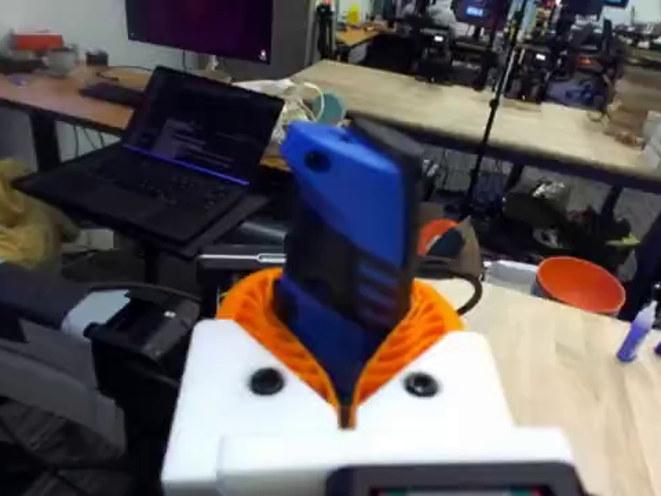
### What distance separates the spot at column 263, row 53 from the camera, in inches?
66 inches

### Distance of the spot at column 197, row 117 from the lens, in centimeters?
100 centimeters

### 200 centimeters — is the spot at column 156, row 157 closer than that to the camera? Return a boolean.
True

